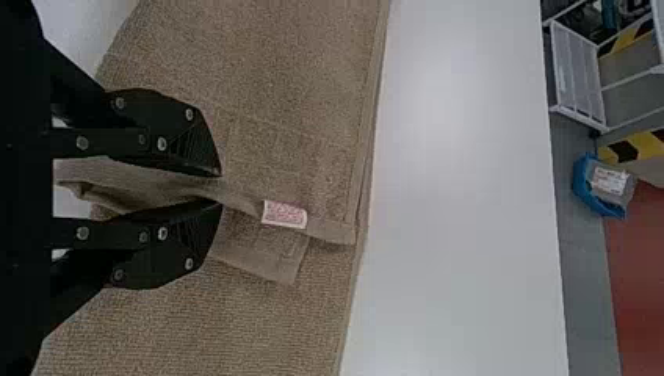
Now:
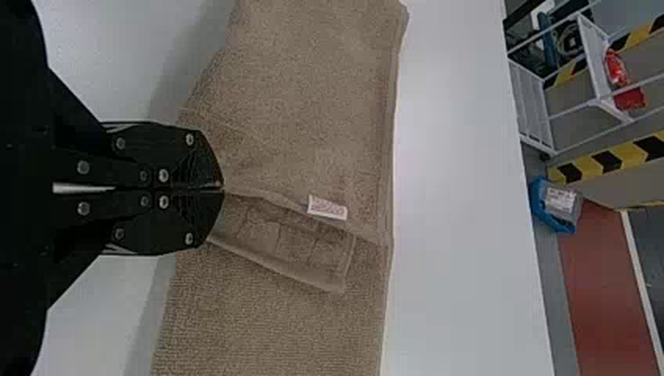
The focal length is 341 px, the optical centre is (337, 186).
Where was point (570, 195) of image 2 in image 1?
[622, 176]
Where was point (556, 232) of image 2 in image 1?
[602, 217]
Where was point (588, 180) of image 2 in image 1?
[644, 160]
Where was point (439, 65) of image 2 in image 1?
[447, 15]
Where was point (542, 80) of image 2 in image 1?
[597, 46]
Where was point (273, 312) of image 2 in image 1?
[203, 303]
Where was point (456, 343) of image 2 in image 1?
[443, 345]
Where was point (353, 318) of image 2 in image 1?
[306, 313]
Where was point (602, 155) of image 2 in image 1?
[662, 132]
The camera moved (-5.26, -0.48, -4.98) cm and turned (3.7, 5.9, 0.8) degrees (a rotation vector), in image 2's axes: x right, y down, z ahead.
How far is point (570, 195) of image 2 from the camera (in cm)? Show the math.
Match in image 1: (622, 176)
Lens distortion: small
Corrected for the turn = (622, 176) rotated by (-3.7, -5.9, -0.8) degrees = (567, 195)
Disparity in x = 567 - 570 = -3 px, too small to triangulate
Estimated depth ≈ 181.8 cm
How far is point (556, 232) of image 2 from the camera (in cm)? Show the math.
Match in image 1: (602, 217)
Lens distortion: small
Corrected for the turn = (602, 217) rotated by (-3.7, -5.9, -0.8) degrees = (552, 233)
Disparity in x = 552 - 556 = -4 px, too small to triangulate
Estimated depth ≈ 191.9 cm
